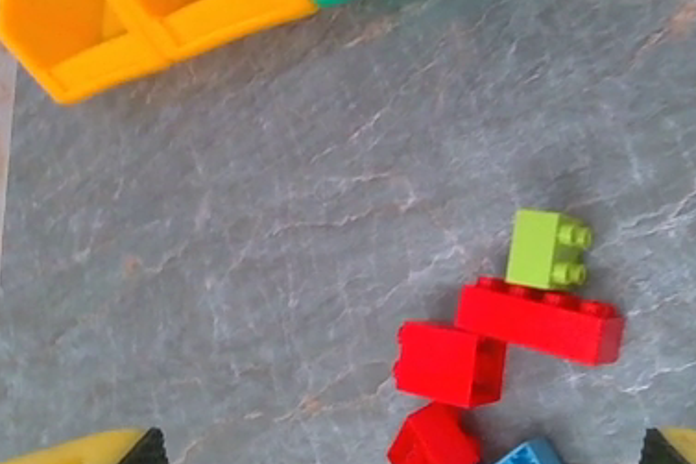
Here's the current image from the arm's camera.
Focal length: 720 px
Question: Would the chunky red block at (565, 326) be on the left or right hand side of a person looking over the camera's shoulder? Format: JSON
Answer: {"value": "right"}

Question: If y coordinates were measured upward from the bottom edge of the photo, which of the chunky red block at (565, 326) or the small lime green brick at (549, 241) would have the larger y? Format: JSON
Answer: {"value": "the small lime green brick"}

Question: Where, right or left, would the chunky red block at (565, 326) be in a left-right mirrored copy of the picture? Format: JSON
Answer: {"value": "left"}

